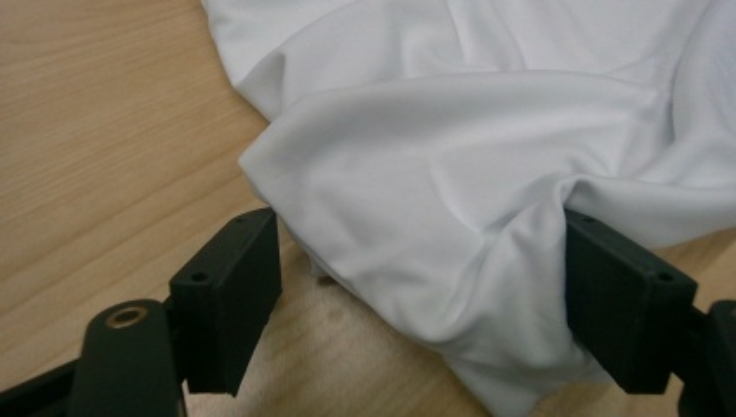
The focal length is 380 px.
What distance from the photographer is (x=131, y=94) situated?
0.140 m

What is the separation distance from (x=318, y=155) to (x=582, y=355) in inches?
2.93

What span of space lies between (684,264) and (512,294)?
0.187 feet

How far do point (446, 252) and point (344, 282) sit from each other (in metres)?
0.025

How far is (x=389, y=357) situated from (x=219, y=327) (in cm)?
5.2

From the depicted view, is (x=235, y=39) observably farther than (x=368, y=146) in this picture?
Yes

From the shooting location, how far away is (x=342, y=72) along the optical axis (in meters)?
0.112

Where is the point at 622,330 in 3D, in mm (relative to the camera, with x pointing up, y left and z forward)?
(-22, -45, 67)

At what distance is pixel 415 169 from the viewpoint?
9.7cm

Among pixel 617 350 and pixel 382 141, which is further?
pixel 382 141

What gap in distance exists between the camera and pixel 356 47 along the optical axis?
0.116 m

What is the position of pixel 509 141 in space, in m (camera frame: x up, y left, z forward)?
(0.019, -0.040, 0.105)

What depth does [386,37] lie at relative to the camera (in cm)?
11.9

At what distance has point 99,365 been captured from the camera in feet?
0.170

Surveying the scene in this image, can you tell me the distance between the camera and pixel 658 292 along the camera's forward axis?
2.41 inches

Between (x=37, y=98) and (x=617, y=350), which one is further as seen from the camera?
(x=37, y=98)

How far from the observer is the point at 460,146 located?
0.336 ft

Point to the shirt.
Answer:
[417,190]
